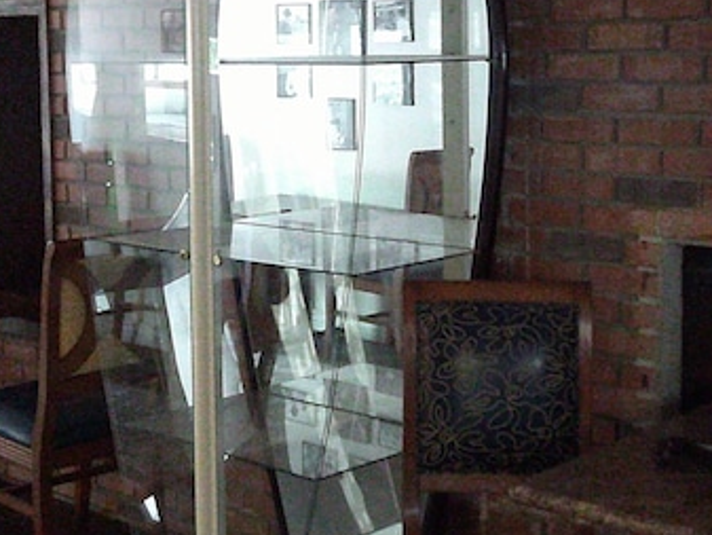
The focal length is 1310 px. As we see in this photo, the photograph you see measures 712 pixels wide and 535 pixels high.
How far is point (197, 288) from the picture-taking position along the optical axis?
3.11 meters

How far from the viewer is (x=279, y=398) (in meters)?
3.25

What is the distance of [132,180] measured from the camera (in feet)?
10.9

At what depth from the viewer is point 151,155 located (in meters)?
3.22

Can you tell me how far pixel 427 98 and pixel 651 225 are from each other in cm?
62

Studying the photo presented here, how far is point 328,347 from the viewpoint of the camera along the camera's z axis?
3195 mm

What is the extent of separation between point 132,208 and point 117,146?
168 millimetres

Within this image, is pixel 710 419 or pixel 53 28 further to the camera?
pixel 53 28

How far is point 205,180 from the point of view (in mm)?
3047

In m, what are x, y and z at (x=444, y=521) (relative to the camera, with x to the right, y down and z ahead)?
(0.23, 0.64, 3.38)

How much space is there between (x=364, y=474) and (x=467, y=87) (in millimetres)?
973

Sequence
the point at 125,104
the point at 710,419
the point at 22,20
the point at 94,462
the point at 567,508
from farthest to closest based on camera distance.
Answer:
the point at 22,20 → the point at 94,462 → the point at 125,104 → the point at 710,419 → the point at 567,508

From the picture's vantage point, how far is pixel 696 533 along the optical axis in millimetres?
2110

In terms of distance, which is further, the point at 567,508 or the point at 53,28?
the point at 53,28

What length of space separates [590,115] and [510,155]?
0.25 meters

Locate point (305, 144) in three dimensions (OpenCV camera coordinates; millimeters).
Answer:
(-120, -289, 3091)

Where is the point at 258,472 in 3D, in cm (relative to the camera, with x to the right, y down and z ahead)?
(-23, 49, 323)

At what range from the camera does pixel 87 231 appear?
14.2ft

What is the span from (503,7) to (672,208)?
639mm

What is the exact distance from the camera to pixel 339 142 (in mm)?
3027

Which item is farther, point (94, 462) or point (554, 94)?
point (94, 462)

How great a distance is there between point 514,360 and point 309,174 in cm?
67

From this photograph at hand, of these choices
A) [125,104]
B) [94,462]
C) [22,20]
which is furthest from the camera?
[22,20]
